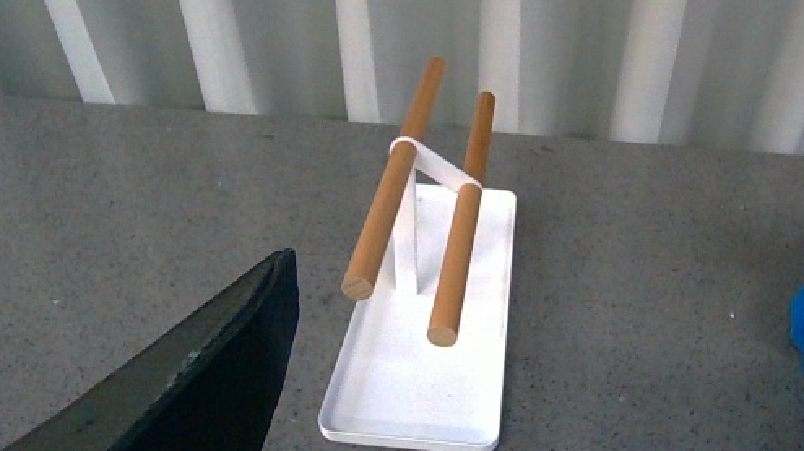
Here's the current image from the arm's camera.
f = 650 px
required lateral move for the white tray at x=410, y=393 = left
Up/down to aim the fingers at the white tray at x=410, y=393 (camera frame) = down
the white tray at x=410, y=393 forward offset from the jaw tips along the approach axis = 194mm
